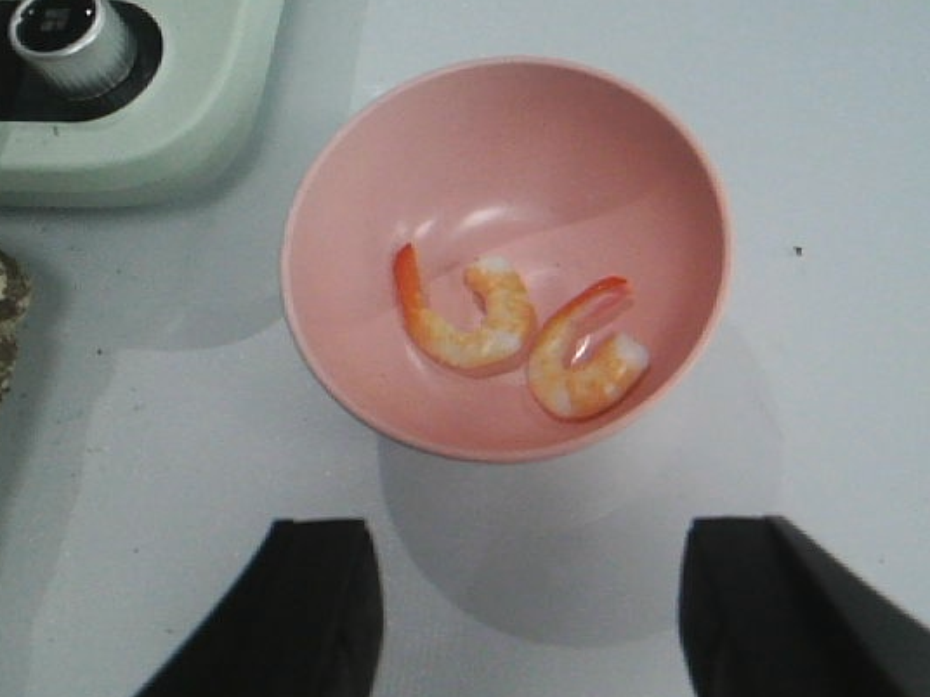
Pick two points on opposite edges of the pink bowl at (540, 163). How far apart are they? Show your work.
Real span ≈ 13.5 cm
Edges: (281, 259), (727, 259)
Apparent span = 727 − 281 = 446 px
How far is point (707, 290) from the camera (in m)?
0.259
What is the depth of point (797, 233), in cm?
31.6
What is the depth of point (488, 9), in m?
0.368
